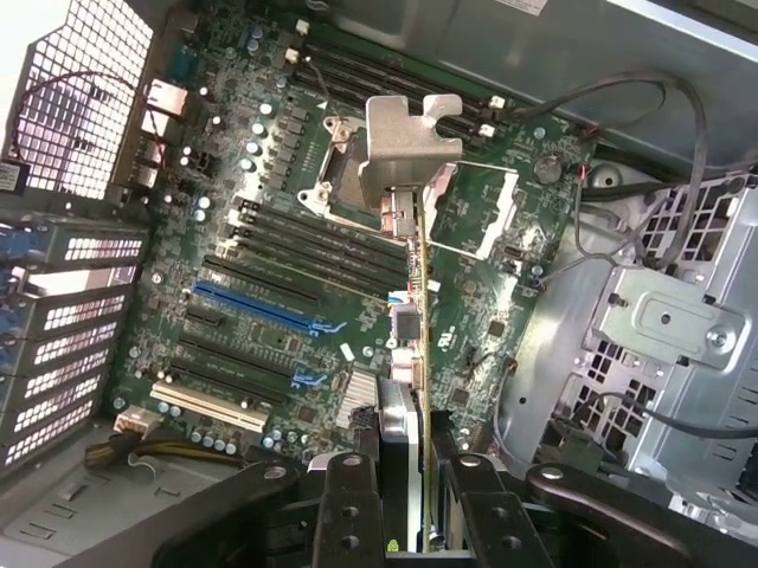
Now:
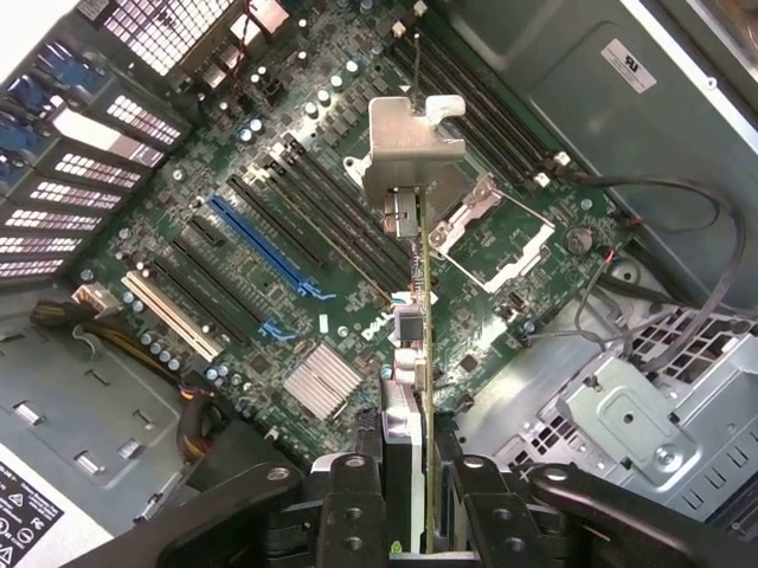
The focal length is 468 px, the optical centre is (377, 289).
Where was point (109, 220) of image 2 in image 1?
[116, 346]
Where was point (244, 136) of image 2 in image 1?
[199, 217]
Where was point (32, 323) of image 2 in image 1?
[89, 470]
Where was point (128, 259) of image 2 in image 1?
[148, 373]
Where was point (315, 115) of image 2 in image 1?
[253, 168]
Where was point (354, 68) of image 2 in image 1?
[269, 109]
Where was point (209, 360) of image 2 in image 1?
[259, 431]
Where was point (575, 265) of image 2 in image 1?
[554, 194]
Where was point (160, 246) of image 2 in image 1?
[171, 349]
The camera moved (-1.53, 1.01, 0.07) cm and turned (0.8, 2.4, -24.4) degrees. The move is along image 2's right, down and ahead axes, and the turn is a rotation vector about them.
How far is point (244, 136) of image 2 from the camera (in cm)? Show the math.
Same point in image 1: (199, 217)
Lens distortion: small
Without the rotation = (199, 217) rotated by (-0.8, -2.4, 24.4) degrees = (223, 150)
Shift in x = 223 − 244 = -21 px
Pixels from centre = 223 − 377 = -154 px
Depth = (focal length × move right − pixels from centre × move ahead) / shift = (468 × (-1.53) − (-154) × 0.07) / (-21) = (-716.04 − (-10.78)) / (-21) = -705.26 / (-21) = 33.6 cm
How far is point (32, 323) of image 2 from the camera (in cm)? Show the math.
Same point in image 1: (89, 470)
Lens distortion: small
Without the rotation = (89, 470) rotated by (-0.8, -2.4, 24.4) degrees = (8, 339)
Shift in x = 8 − 32 = -24 px
Pixels from centre = 8 − 377 = -369 px
Depth = (focal length × move right − pixels from centre × move ahead) / shift = (468 × (-1.53) − (-369) × 0.07) / (-24) = (-716.04 − (-25.83)) / (-24) = -690.21 / (-24) = 28.8 cm
